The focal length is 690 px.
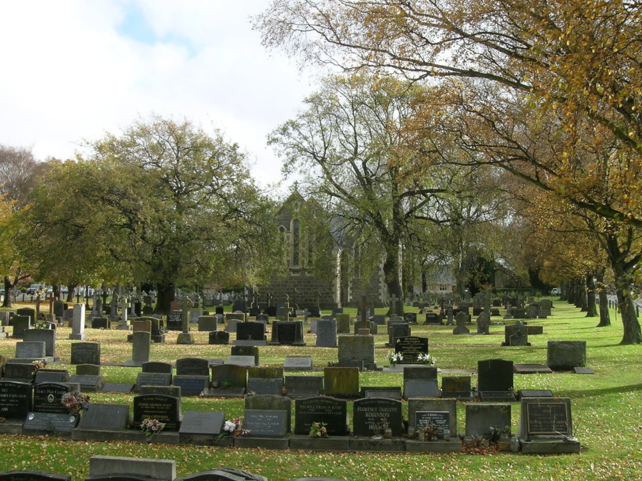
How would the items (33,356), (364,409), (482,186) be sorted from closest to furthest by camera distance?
(364,409), (33,356), (482,186)

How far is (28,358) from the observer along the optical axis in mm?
16438

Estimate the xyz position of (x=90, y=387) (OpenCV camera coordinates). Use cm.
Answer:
(-466, 297, 1390)

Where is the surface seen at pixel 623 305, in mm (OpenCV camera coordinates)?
(7913, 1704, 17917)

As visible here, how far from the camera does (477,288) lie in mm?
66685

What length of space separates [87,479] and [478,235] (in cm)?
3181

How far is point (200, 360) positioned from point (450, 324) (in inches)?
927

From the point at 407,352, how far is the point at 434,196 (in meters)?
21.1

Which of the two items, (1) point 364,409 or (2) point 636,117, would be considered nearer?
(1) point 364,409

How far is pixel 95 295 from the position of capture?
39425mm

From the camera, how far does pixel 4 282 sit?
42615mm

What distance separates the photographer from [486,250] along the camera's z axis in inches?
1478

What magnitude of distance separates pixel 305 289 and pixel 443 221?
17.6 meters

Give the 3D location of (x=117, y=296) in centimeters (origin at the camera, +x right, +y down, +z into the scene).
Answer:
(-1362, 374, 4606)

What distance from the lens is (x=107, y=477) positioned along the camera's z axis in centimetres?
616

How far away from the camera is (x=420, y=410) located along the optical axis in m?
10.1

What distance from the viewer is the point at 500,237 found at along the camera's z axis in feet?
125

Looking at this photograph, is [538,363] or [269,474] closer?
[269,474]

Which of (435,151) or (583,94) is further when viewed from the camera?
(435,151)

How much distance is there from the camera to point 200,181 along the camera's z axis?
37088 mm

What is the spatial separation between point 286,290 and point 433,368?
1555 inches

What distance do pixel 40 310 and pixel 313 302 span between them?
1929 centimetres

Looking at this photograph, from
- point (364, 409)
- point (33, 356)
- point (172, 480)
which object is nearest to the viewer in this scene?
point (172, 480)
